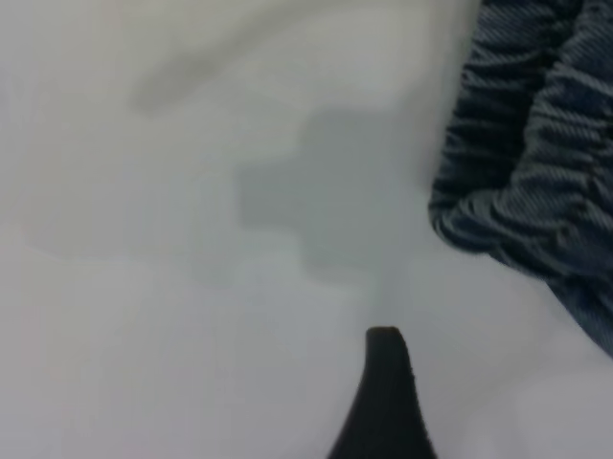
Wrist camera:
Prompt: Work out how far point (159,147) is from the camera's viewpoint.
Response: Around 18.7 cm

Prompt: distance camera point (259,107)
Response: Around 17.8 cm

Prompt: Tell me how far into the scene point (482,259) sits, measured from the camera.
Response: Around 18.6 cm

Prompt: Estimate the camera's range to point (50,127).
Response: Around 18.8 cm

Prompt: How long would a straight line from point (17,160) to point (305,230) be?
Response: Around 9.5 cm

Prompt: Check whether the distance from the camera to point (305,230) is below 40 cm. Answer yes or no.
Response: Yes

